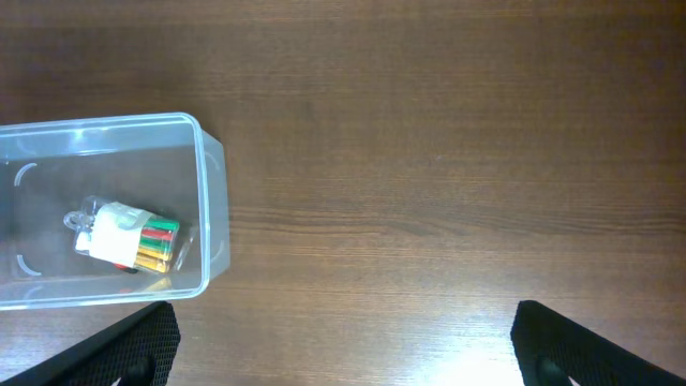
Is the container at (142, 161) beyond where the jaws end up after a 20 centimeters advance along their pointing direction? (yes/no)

yes

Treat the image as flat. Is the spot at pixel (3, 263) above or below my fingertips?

above

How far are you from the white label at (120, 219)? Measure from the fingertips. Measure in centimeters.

39.8 centimeters

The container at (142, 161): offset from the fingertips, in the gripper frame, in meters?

left by 0.260 meters, down by 0.080 meters, forward by 0.353 meters

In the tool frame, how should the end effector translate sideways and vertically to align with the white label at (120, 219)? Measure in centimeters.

left by 25.7 centimeters, down by 12.4 centimeters

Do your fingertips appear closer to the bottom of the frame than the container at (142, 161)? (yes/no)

yes

